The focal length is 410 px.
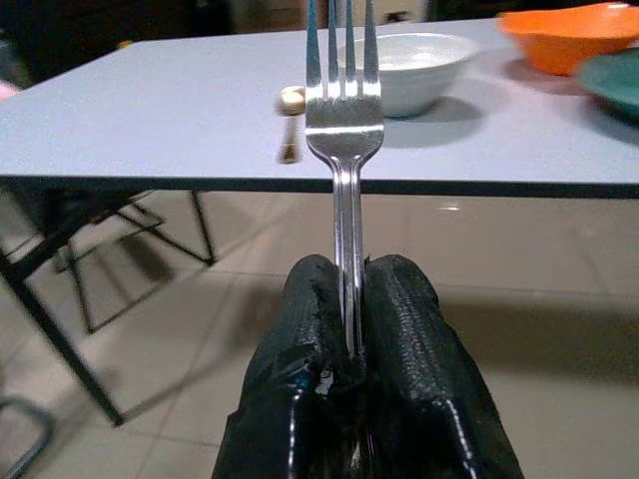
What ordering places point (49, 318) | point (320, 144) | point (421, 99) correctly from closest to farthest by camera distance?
point (320, 144)
point (421, 99)
point (49, 318)

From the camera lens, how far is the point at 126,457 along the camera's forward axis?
84.1cm

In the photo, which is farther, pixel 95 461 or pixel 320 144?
pixel 95 461

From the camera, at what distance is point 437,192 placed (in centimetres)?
31.3

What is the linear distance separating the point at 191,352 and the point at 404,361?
1053 millimetres

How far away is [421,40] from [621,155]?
0.781ft

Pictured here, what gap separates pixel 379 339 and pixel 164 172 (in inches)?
13.93

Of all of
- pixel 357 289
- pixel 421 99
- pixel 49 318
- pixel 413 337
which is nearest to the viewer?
pixel 413 337

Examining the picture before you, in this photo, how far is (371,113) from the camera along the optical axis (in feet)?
0.413

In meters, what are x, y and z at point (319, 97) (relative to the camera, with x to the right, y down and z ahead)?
(-0.001, -0.043, 0.127)

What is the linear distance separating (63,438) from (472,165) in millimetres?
1021

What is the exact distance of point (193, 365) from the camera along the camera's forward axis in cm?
98.7

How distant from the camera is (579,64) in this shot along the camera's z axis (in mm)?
450

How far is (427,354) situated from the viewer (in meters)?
0.060

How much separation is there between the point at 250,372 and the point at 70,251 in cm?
104.2

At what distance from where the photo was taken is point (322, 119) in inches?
4.90

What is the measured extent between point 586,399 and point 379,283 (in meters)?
0.988

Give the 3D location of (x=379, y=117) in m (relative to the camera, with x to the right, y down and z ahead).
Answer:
(0.018, -0.036, 0.126)

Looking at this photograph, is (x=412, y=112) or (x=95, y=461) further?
(x=95, y=461)

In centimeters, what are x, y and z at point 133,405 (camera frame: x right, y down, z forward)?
(-42.9, 39.5, 92.3)

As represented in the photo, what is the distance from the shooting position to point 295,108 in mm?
454

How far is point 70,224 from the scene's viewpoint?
0.781 meters

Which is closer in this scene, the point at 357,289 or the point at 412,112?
the point at 357,289
